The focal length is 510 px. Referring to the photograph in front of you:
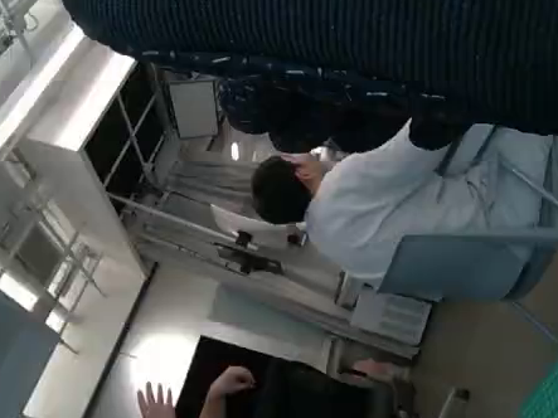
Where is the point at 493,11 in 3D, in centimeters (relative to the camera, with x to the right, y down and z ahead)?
(3.2, -3.0, 7.4)

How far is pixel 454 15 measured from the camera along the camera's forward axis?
77 millimetres

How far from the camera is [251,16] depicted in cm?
8.6

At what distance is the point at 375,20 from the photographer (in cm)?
8.0

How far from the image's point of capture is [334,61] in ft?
0.278

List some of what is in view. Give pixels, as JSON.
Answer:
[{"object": "seated person", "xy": [378, 203]}]

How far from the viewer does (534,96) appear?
7.7 centimetres

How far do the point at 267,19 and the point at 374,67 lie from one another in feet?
0.065

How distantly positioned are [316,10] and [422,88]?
0.071 feet

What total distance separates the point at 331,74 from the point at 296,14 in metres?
0.012

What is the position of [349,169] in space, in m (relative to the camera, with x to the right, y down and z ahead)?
(0.155, -0.087, 1.102)

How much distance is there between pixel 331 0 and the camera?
0.266 ft

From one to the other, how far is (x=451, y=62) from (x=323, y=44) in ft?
0.069

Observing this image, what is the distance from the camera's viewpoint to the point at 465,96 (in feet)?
0.267

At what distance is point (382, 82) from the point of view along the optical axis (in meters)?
0.084
